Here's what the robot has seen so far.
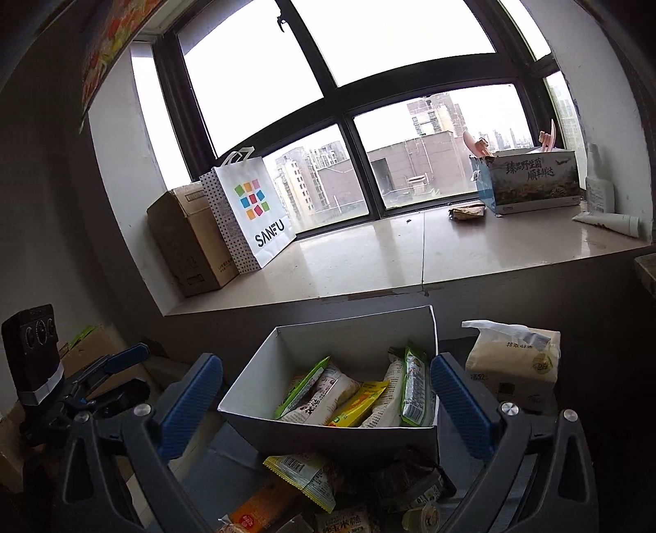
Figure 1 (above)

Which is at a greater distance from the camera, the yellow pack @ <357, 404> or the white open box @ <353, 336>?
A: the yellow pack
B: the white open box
B: the white open box
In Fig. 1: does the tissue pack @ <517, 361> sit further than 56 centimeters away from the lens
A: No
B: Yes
A: No
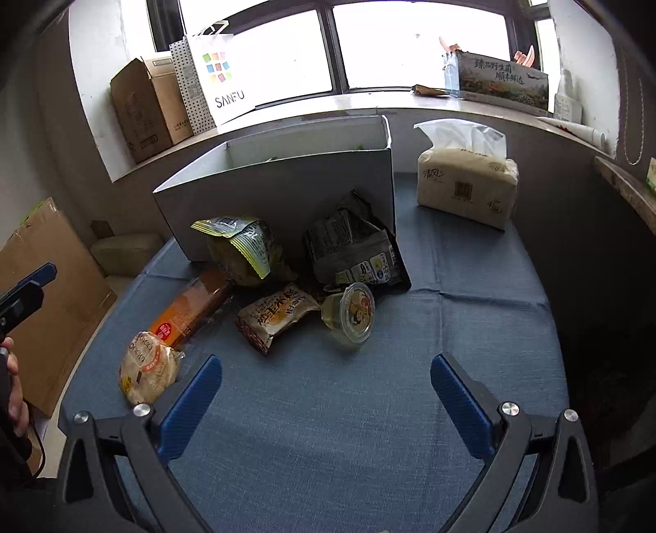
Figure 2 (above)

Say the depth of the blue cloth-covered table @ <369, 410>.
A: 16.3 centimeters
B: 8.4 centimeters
A: 16.3 centimeters
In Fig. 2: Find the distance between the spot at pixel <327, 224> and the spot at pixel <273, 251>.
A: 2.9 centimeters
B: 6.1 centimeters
B: 6.1 centimeters
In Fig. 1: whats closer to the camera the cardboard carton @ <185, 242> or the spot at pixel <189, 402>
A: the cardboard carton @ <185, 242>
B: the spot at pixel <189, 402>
B: the spot at pixel <189, 402>
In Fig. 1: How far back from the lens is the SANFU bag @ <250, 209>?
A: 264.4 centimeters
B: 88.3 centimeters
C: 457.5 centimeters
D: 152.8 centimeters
B: 88.3 centimeters
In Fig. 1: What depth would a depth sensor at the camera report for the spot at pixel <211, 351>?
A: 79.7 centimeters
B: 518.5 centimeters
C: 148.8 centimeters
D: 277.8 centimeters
A: 79.7 centimeters
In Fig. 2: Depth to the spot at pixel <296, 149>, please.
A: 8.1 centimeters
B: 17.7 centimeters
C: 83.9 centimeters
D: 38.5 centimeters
D: 38.5 centimeters
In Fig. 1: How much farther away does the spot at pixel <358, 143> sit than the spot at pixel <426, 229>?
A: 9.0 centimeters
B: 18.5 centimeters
B: 18.5 centimeters
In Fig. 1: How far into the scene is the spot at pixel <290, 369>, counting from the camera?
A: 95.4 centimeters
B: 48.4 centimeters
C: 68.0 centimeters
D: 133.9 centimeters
B: 48.4 centimeters
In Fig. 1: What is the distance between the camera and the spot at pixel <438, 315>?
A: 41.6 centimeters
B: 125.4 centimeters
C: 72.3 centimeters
A: 41.6 centimeters
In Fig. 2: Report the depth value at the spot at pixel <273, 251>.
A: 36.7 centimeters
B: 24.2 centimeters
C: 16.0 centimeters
B: 24.2 centimeters
